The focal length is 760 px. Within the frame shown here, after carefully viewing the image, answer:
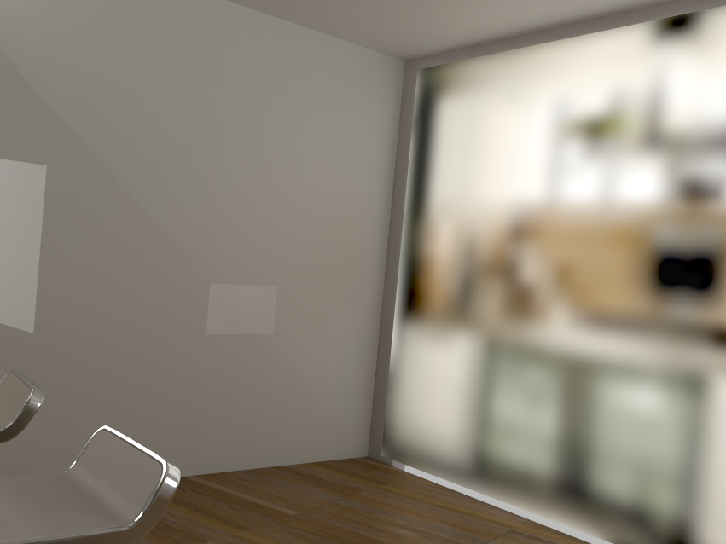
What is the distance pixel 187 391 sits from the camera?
432 cm

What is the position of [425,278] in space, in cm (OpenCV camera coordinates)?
(40, 4, 491)

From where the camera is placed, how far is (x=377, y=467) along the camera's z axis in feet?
16.3

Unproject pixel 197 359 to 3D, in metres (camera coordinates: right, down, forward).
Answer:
(-0.95, 0.50, 4.35)

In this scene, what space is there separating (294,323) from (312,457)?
35.5 inches

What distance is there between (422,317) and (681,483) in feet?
6.13

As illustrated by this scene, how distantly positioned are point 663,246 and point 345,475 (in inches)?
91.4

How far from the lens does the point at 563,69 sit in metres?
4.20

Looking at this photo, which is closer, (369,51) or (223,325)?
(223,325)

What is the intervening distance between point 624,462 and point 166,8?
336 centimetres

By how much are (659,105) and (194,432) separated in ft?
10.1

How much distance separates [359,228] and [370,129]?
670mm

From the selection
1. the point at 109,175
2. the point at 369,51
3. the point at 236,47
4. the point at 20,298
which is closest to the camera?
the point at 20,298

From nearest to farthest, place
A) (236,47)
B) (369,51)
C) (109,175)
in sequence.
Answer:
(109,175), (236,47), (369,51)

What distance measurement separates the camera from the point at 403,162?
5.18 metres

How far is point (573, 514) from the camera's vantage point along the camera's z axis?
396cm

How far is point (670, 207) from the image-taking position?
3678mm

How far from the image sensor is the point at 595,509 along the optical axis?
3869mm

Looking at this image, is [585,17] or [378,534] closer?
[378,534]

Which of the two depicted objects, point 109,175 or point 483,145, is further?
point 483,145

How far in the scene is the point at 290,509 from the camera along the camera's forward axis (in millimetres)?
3953

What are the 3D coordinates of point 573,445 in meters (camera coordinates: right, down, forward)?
(1.10, 0.91, 3.99)

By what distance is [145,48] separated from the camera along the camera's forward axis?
13.2 feet
